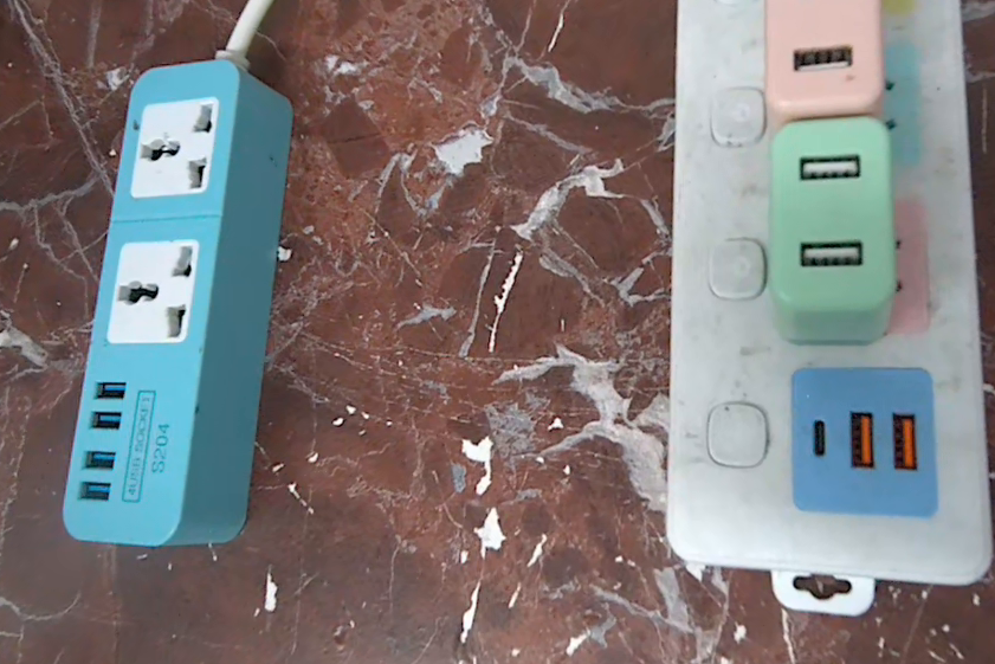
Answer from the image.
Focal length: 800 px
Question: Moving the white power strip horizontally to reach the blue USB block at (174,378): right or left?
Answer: Left.

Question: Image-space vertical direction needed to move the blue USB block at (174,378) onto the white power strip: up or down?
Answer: Down.

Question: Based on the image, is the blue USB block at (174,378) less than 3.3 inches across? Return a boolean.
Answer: True

